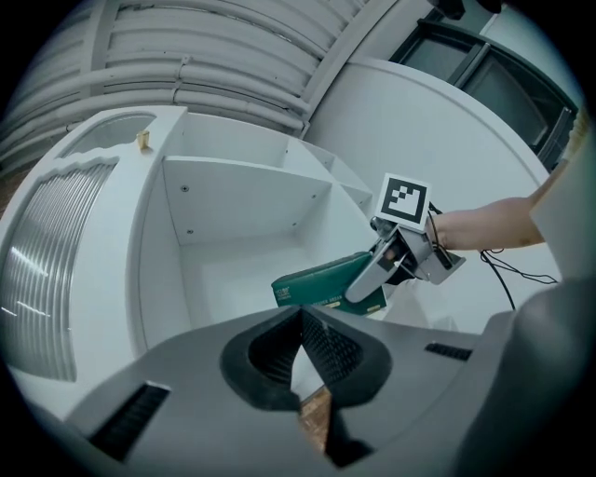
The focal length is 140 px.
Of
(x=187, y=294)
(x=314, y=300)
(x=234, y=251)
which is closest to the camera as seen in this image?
(x=314, y=300)

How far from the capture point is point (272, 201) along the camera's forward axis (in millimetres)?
346

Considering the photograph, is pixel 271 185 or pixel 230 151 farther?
pixel 230 151

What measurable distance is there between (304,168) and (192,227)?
1.321ft

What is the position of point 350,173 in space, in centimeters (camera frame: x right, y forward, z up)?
(25.5, 64.3, 32.2)

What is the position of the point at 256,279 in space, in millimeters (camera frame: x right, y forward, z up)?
(-117, 365, -114)

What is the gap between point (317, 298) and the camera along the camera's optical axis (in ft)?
0.600

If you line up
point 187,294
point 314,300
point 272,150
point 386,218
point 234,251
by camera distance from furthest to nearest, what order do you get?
point 272,150
point 234,251
point 187,294
point 314,300
point 386,218

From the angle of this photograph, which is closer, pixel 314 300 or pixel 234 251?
pixel 314 300

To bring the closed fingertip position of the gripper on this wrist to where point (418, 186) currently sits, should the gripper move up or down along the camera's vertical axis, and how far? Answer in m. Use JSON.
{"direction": "up", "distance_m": 0.118}

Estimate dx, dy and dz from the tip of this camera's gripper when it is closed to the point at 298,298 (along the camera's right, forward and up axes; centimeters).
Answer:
(-1.0, 7.8, -3.1)

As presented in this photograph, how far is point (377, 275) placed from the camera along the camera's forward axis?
15.7 centimetres

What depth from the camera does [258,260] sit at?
402 millimetres

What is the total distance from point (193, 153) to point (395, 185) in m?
0.590

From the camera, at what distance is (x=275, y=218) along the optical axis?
16.10 inches

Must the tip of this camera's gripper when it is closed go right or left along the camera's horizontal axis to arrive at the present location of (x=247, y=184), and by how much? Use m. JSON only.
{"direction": "left", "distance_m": 0.116}

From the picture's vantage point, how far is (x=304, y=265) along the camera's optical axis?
1.553 ft

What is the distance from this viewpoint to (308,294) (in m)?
0.185

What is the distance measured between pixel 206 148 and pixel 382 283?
0.617m

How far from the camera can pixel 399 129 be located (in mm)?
662

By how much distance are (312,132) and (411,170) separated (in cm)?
100.0

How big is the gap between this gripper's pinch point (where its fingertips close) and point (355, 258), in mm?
101

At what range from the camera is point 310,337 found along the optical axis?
9.0 cm

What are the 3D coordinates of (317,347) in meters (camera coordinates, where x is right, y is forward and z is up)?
(0.012, 0.082, -0.075)

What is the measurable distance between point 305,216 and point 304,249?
0.392 ft

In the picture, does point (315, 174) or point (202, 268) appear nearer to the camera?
point (202, 268)

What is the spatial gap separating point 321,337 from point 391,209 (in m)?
0.158
